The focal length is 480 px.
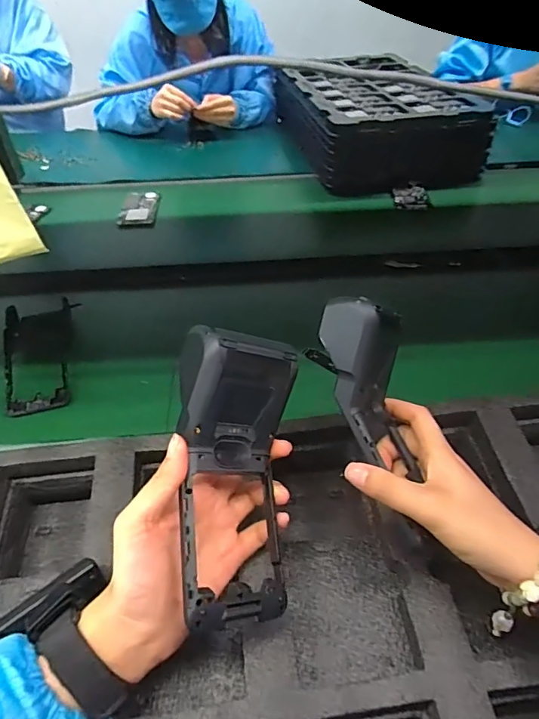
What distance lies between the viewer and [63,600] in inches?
11.65

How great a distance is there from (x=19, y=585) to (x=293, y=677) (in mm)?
221

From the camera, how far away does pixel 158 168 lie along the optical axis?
106.9cm

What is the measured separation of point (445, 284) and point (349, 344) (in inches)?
18.73

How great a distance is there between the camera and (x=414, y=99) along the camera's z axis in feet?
3.33

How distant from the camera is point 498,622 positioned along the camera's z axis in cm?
32.2

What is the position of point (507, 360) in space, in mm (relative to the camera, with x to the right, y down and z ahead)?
(331, 2, 660)

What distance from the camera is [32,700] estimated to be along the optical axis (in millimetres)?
242

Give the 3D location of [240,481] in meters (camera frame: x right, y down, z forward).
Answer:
(-0.022, 0.091, 0.356)

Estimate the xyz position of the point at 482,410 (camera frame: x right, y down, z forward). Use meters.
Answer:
(0.202, 0.048, 0.449)

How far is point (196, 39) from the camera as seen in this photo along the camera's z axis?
1.04 meters

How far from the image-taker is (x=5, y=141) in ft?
2.96

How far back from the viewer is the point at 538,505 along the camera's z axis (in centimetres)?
37.8

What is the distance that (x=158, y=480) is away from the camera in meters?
0.29

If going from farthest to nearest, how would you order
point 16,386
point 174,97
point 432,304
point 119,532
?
point 174,97 → point 432,304 → point 16,386 → point 119,532

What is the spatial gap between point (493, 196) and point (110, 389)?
2.665 feet

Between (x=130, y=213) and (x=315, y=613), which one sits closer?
(x=315, y=613)

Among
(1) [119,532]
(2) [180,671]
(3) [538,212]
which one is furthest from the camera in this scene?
(3) [538,212]

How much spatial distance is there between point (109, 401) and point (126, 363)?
0.178 feet

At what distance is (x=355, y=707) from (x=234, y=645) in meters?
0.09

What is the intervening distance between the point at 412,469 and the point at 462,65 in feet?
4.20

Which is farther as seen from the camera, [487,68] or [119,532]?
[487,68]

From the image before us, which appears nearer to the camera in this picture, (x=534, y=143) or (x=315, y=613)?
(x=315, y=613)
